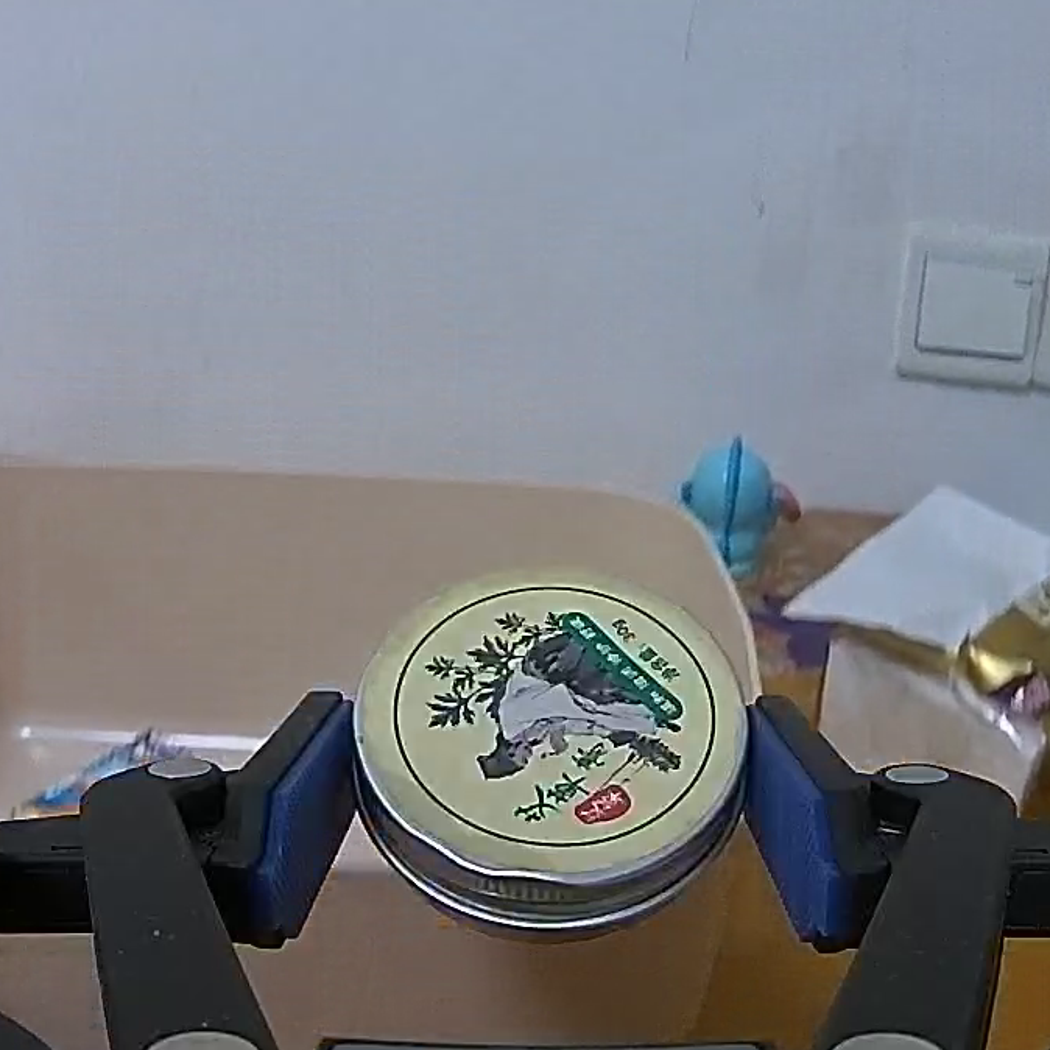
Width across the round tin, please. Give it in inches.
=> 1.7
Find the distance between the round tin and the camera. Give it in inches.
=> 5.2
